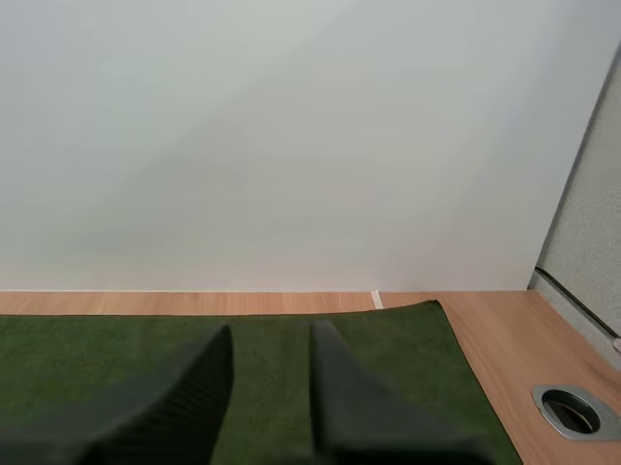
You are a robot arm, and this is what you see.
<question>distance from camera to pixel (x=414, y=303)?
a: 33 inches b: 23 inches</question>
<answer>b</answer>
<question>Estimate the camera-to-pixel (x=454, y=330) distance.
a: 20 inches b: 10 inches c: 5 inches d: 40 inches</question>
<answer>a</answer>
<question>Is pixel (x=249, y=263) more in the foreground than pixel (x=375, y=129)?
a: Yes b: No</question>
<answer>b</answer>
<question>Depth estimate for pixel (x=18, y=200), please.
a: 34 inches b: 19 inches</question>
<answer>b</answer>
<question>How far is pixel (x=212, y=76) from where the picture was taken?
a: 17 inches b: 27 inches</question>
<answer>a</answer>
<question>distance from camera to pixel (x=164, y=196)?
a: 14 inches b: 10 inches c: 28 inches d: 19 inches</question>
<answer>d</answer>
